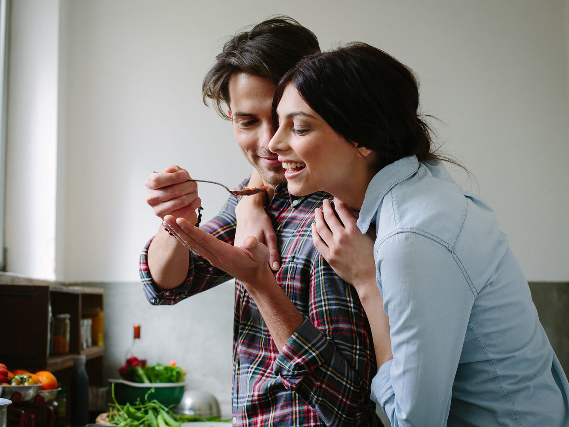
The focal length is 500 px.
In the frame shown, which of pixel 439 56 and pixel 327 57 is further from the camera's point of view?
pixel 439 56

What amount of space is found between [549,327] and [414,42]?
212cm

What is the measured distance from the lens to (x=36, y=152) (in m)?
2.96

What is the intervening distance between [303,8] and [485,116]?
1.46 m

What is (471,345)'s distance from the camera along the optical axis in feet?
2.73

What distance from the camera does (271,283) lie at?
93 cm

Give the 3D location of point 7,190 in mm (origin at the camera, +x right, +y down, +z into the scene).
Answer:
(-1586, -131, 2809)

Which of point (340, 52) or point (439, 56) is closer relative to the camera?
point (340, 52)

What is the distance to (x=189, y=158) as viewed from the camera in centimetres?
334

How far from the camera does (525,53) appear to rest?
3561mm

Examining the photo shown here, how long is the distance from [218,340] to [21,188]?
1.51 metres

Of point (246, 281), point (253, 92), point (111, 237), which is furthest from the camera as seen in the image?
point (111, 237)

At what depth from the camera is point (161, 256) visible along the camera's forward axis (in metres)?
1.19

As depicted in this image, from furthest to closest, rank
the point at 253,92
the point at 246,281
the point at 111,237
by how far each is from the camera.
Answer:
1. the point at 111,237
2. the point at 253,92
3. the point at 246,281

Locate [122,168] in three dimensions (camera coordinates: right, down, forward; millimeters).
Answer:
(-1084, -304, 3308)

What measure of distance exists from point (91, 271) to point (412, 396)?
289cm

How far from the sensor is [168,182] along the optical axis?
3.34 feet

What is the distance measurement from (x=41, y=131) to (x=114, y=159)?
0.49 metres

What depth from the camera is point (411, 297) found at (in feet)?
2.44

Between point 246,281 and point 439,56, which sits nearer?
point 246,281

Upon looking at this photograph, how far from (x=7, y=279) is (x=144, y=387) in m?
0.98

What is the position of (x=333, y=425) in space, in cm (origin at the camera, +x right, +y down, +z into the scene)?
(9, 39, 92)

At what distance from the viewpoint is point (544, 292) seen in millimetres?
3425
